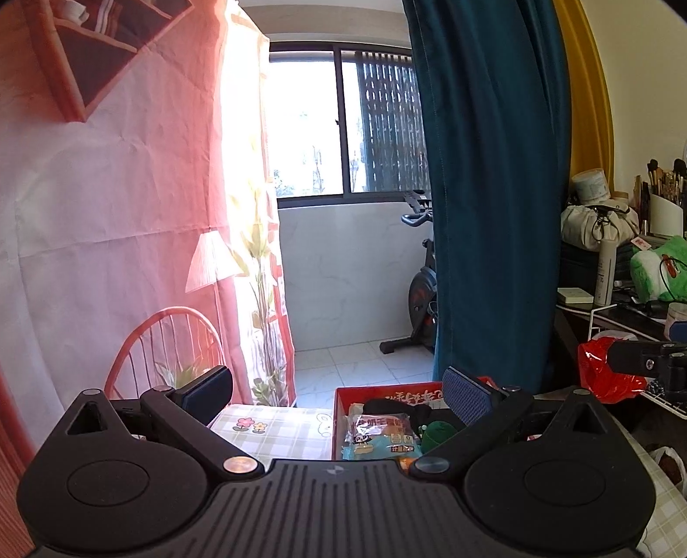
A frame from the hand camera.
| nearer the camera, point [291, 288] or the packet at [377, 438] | The packet at [377, 438] |
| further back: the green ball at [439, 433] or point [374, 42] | Point [374, 42] |
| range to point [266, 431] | 0.6 metres |
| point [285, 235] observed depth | 2.2 metres |
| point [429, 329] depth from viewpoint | 2.0 metres |
